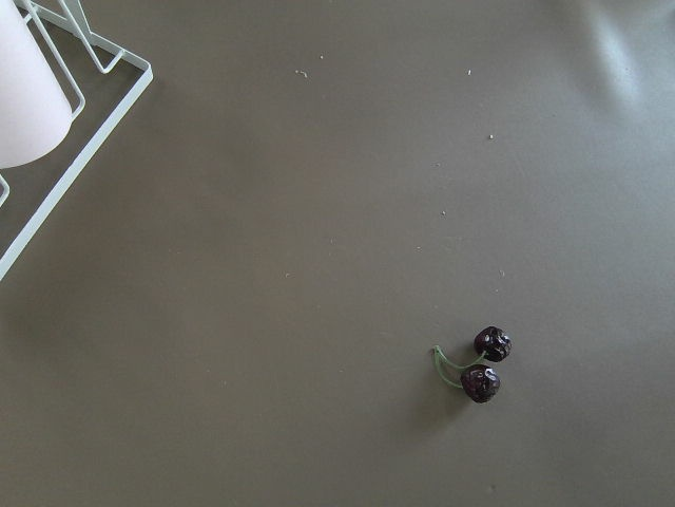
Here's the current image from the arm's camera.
The camera is separated from point (520, 416) by 15 inches.
The camera is separated from point (534, 162) by 18 inches.
The camera is separated from point (302, 339) by 15 inches.
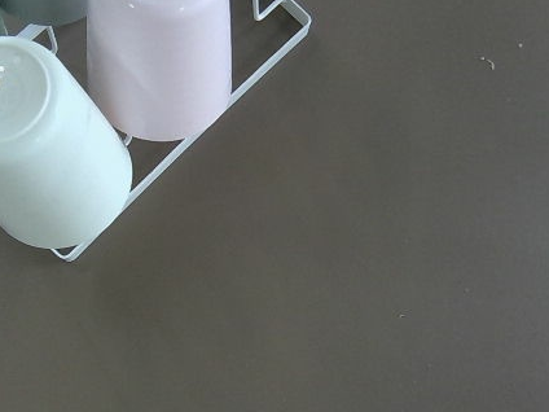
The camera is separated from point (275, 277) by 15 inches.
The camera is separated from point (124, 82) by 11 inches.
The camera is separated from point (295, 33) by 17 inches.
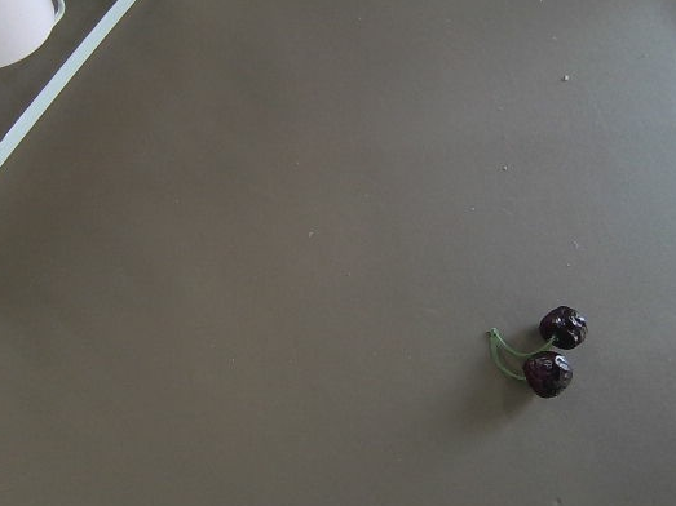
The camera is separated from point (111, 288) by 14 inches.
The camera is separated from point (61, 140) by 14 inches.
The camera is separated from point (310, 173) by 15 inches.
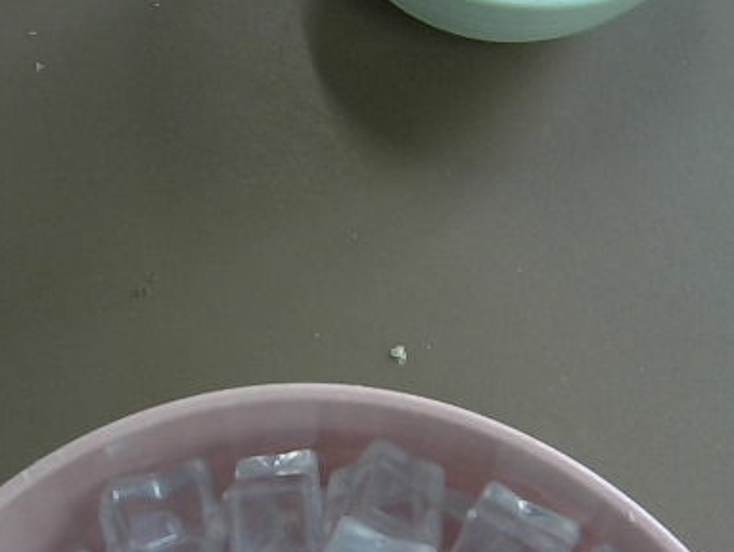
The camera is separated from point (731, 372) by 11 inches.
The camera is separated from point (675, 547) by 8 inches.
The camera is separated from point (472, 313) by 11 inches.
